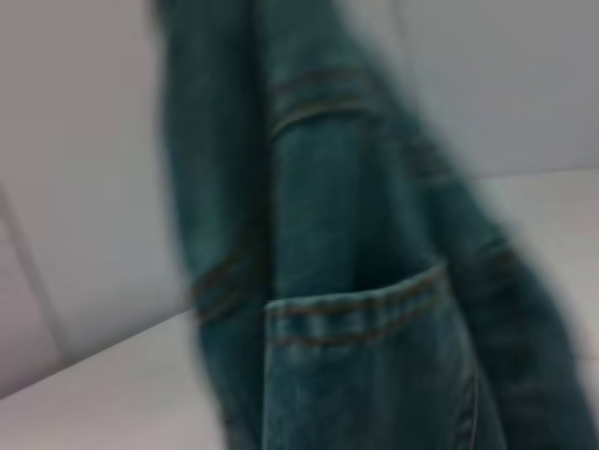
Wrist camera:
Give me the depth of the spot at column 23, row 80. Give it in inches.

It's roughly 23.7 in from the lens.

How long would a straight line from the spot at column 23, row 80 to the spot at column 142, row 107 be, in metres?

~0.130 m

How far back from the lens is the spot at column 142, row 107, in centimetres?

Roughly 68.4 cm.

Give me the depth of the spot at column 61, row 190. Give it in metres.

Estimated at 0.633 m.

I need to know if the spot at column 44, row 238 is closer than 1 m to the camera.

yes

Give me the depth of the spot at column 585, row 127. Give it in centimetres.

About 91.8 cm.

